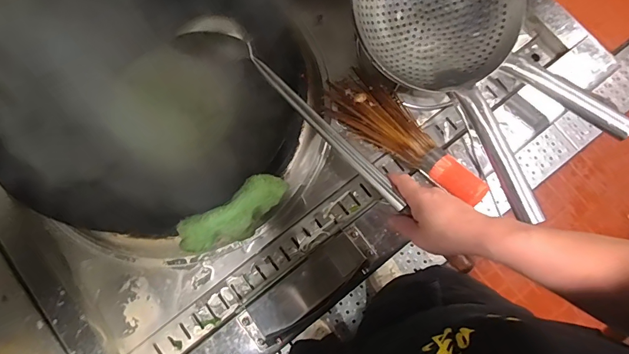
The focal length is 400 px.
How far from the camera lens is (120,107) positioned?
0.450 metres

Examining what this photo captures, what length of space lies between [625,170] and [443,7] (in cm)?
134.4

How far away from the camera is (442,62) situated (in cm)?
68.8

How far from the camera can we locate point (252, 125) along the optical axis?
54.3 centimetres

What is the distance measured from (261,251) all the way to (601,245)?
47.0cm

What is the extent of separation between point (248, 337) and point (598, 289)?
0.451 metres

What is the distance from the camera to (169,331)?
0.649 m

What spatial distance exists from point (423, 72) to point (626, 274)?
420 millimetres

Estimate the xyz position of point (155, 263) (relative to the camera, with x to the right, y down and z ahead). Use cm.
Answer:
(-26.5, 14.4, 67.0)

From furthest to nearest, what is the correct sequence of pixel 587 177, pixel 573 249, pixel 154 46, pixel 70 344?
pixel 587 177
pixel 70 344
pixel 154 46
pixel 573 249

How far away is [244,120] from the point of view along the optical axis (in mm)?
535

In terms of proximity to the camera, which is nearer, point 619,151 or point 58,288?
point 58,288

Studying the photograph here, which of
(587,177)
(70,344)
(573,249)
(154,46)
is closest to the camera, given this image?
(573,249)

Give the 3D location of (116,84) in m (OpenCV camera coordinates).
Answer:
(-0.221, -0.104, 0.450)

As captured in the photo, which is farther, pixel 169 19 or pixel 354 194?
pixel 354 194

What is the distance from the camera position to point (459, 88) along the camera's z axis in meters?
0.628

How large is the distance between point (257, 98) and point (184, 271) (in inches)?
12.60

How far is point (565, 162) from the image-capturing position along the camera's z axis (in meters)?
1.563

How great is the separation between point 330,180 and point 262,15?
0.291 m

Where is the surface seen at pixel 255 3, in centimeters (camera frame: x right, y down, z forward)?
(-8.3, -24.6, 57.1)

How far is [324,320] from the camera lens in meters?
1.374

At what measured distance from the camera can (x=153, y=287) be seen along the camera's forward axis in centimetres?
66.1

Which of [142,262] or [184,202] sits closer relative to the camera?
[184,202]
